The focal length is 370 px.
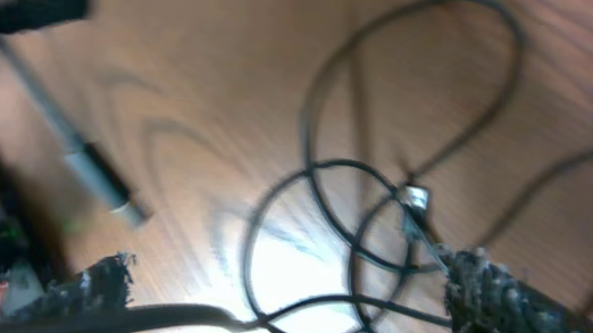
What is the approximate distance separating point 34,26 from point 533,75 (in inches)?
10.82

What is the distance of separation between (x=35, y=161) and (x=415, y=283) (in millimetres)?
413

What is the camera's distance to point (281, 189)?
0.950 feet

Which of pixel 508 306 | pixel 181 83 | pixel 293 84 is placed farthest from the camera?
pixel 181 83

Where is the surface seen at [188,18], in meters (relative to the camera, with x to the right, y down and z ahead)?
(-0.109, -0.148, 0.360)

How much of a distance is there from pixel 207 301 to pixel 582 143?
279 millimetres

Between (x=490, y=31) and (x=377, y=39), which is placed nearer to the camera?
(x=490, y=31)

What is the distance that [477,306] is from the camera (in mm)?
78

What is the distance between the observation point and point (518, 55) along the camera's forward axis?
0.813 ft

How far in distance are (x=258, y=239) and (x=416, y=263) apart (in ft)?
0.381

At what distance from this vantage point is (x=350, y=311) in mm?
255

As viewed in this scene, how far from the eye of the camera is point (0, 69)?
0.464 m

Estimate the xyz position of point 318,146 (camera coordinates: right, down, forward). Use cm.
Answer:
(1.7, -1.6, 28.5)

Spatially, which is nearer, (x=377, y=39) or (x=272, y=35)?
(x=377, y=39)

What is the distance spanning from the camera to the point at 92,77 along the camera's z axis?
0.395 metres

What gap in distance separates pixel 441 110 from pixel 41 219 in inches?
15.94

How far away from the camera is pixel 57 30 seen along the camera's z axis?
0.435 m

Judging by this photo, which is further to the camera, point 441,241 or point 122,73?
point 122,73

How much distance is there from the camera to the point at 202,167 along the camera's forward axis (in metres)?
0.320

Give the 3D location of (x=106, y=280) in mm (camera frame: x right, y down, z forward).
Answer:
(-44, 26, 84)

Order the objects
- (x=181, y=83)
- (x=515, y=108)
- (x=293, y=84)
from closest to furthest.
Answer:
1. (x=515, y=108)
2. (x=293, y=84)
3. (x=181, y=83)

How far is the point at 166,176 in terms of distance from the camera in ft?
1.088

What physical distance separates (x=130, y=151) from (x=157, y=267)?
11.7 centimetres
